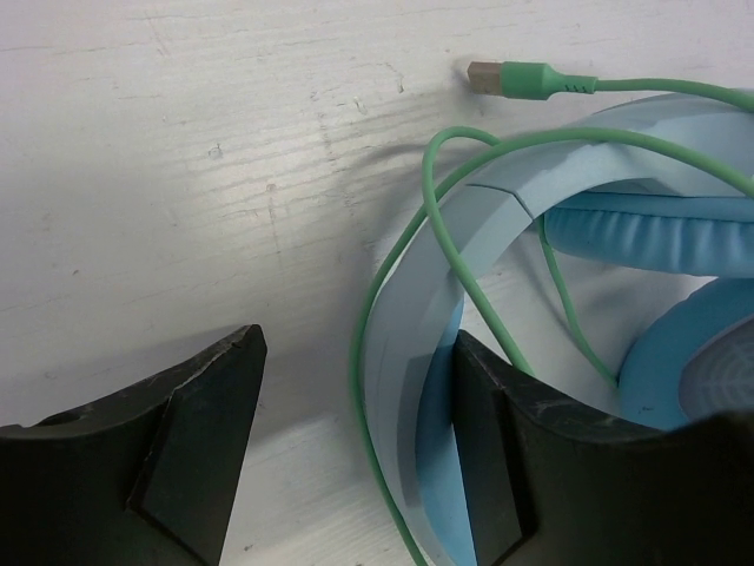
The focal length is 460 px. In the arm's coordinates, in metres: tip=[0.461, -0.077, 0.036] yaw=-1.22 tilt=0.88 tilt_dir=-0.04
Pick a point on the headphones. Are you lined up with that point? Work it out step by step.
Headphones: pixel (640, 185)
Where the gripper would land if lowered straight down: (351, 339)
Gap right in the picture ≈ 0.073 m
Gap up in the picture ≈ 0.049 m
Picture right, in the arm's axes = (cos(yaw), sin(yaw)) = (cos(-1.22), sin(-1.22)) = (0.344, -0.939)
Picture up, in the arm's axes = (-sin(yaw), cos(yaw)) = (0.939, 0.344)
Move = gap right × picture right + gap up × picture up = 0.073 × (0.344, -0.939) + 0.049 × (0.939, 0.344) = (0.071, -0.052) m
New position = tip + move = (0.461, -0.077) + (0.071, -0.052) = (0.532, -0.129) m
Length of the move = √(0.071² + (-0.052)²) = 0.088 m
Lined up (within 0.02 m)? 0.088 ≥ 0.02, so no
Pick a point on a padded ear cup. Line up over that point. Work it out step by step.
Padded ear cup: pixel (672, 235)
Where the gripper would land if lowered straight down: (351, 339)
Gap right in the picture ≈ 0.079 m
Gap up in the picture ≈ 0.034 m
Picture right, in the arm's axes = (cos(yaw), sin(yaw)) = (cos(-1.22), sin(-1.22)) = (0.344, -0.939)
Picture up, in the arm's axes = (-sin(yaw), cos(yaw)) = (0.939, 0.344)
Move = gap right × picture right + gap up × picture up = 0.079 × (0.344, -0.939) + 0.034 × (0.939, 0.344) = (0.059, -0.062) m
New position = tip + move = (0.461, -0.077) + (0.059, -0.062) = (0.520, -0.139) m
Length of the move = √(0.059² + (-0.062)²) = 0.086 m
Already lined up (within 0.02 m)? 0.086 ≥ 0.02, so no
